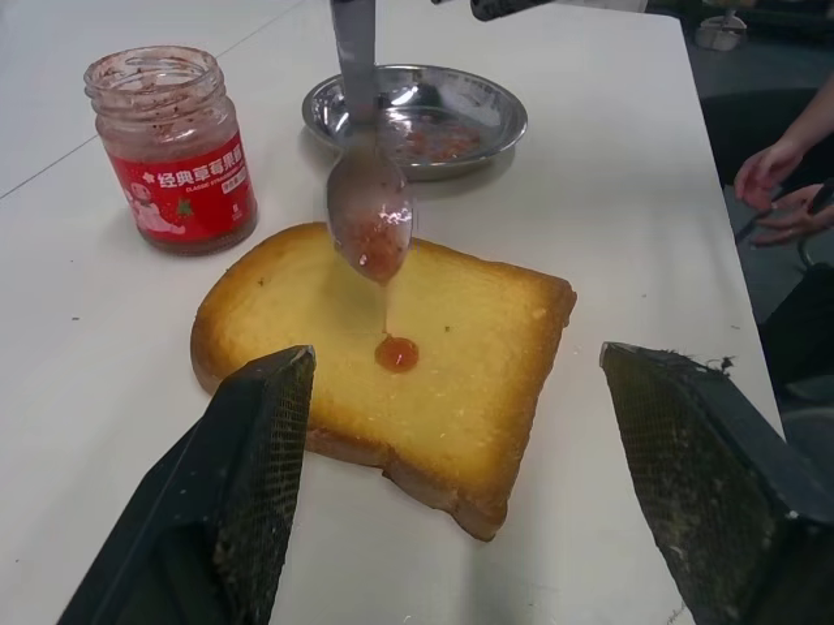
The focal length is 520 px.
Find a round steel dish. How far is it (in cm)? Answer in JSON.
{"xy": [413, 120], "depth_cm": 34.5}
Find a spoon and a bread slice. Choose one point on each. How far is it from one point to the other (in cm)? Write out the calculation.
Spoon: at (368, 208), depth ≈ 15.2 cm
Bread slice: at (456, 404), depth ≈ 17.0 cm
Gap in the image plane ≈ 6.7 cm
Depth gap = 17.0 − 15.2 = 1.8 cm
Straight-line distance = √(gap in the image plane² + depth gap²) = √(6.7² + 1.8²) = 6.9 cm
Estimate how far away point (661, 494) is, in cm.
8.1
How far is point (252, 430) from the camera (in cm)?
6.8
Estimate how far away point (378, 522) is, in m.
0.16
